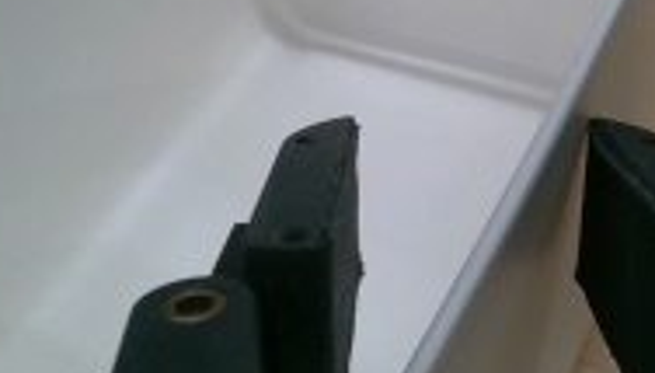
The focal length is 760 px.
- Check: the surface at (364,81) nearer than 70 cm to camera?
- yes
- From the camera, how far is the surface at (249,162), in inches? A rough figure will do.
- Around 11 in.
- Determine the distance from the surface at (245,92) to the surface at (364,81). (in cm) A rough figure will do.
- The distance is about 5 cm.
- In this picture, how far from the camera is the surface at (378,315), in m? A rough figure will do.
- It's about 0.23 m away.
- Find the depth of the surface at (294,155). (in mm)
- Maybe 93 mm.
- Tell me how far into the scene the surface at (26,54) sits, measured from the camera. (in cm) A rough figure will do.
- About 24 cm from the camera.
